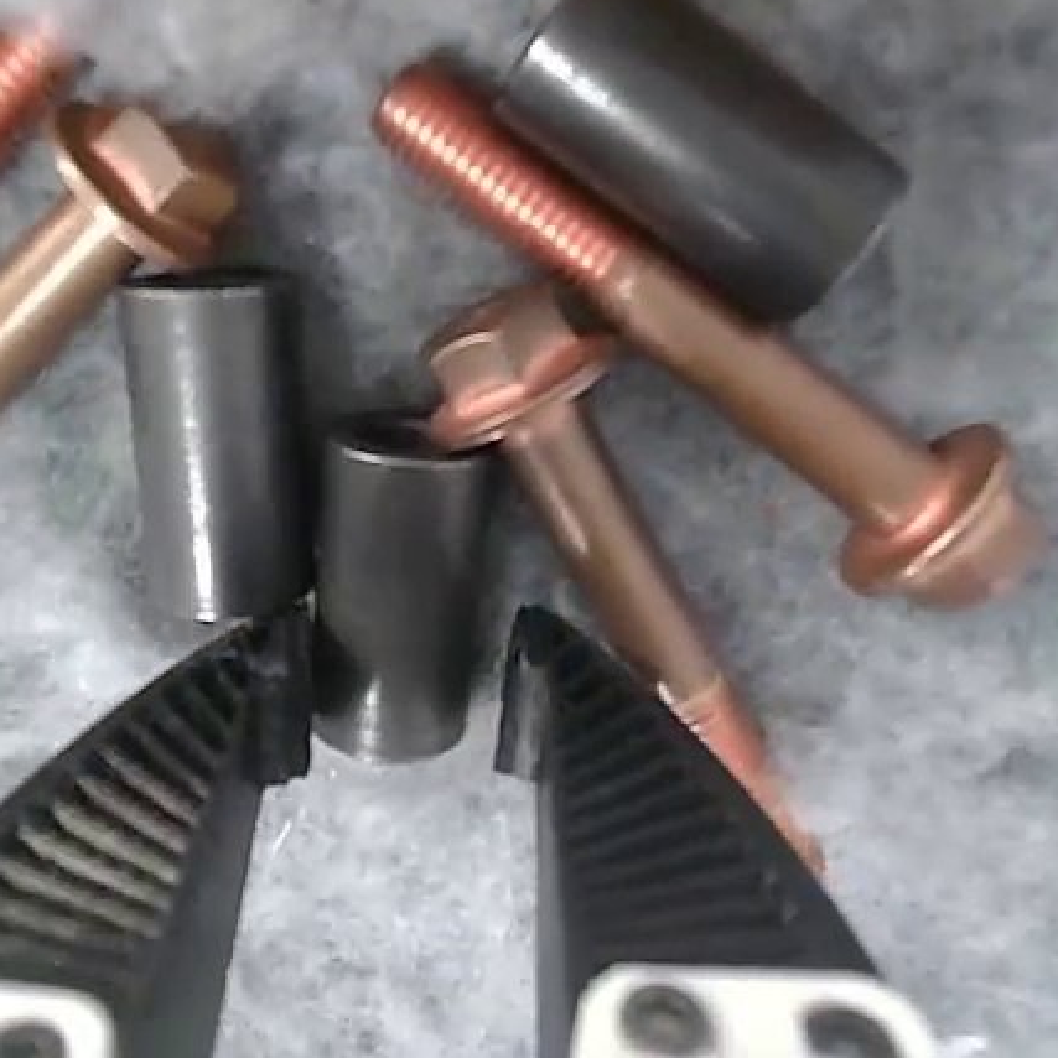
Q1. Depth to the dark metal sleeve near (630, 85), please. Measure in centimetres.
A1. 9.9

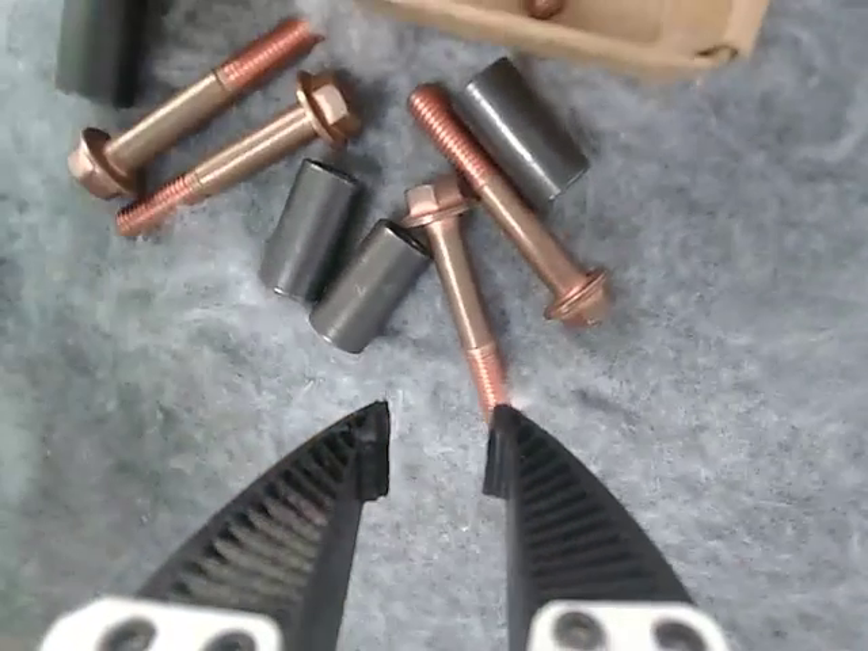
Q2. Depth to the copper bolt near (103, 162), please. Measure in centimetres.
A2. 16.4

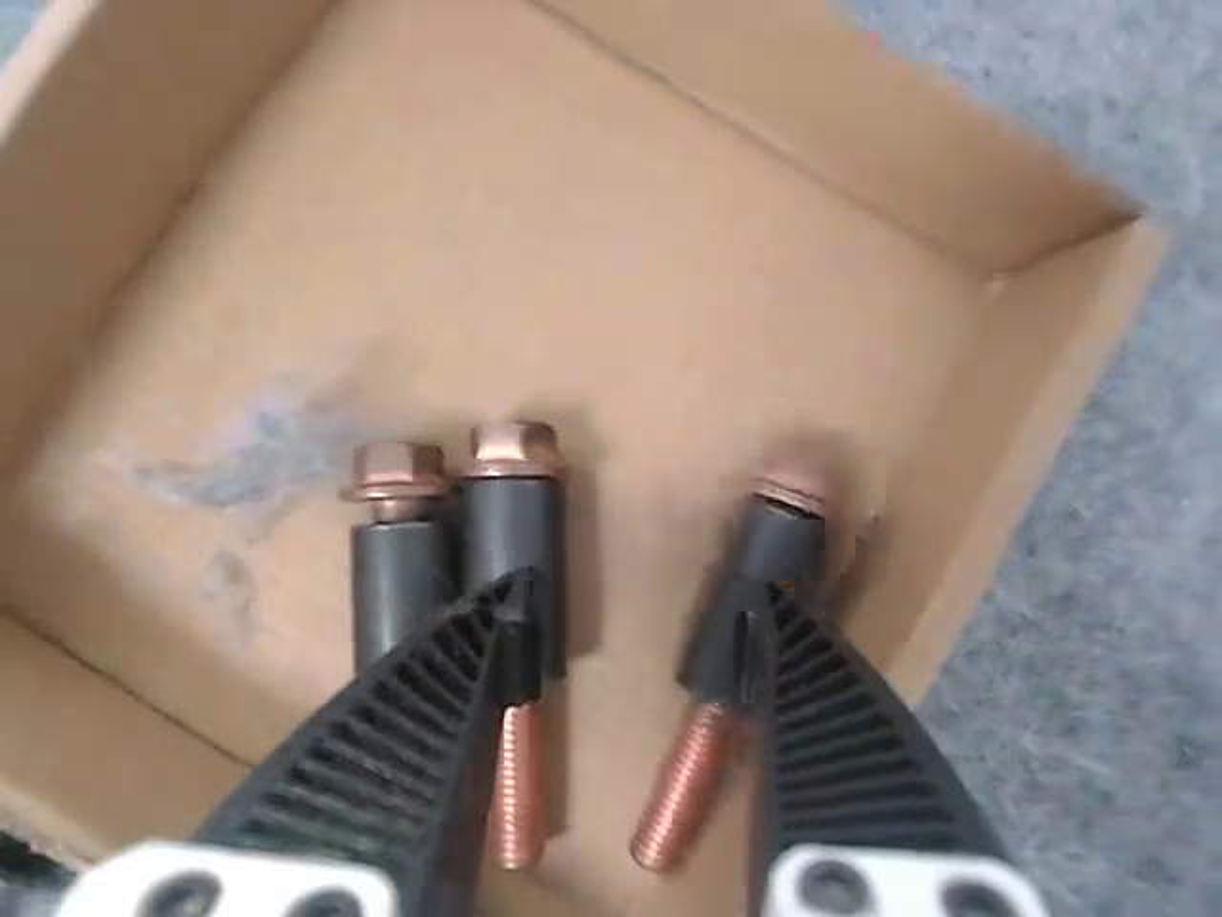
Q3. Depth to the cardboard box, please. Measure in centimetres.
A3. 16.5

